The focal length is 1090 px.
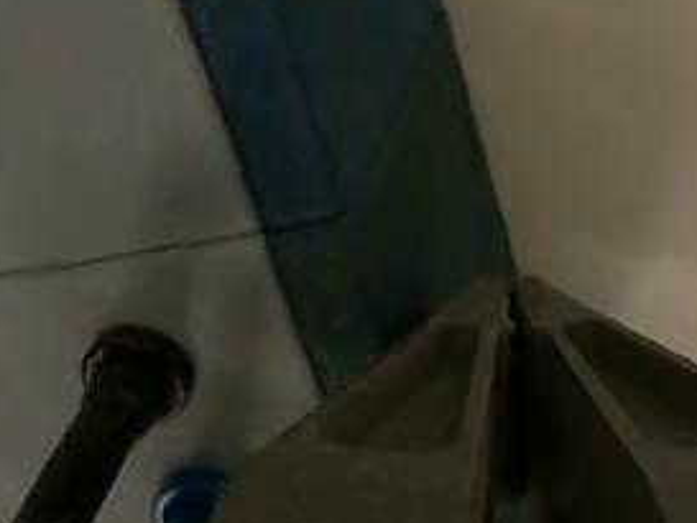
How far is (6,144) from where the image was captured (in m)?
0.113

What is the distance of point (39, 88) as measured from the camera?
0.358 ft

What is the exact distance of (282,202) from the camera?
0.110 meters

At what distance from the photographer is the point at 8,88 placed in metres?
0.110

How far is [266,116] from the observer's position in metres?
0.106

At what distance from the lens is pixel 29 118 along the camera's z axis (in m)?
0.111

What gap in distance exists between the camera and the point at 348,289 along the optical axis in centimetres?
11.4

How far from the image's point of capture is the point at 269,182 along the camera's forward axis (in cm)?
10.9
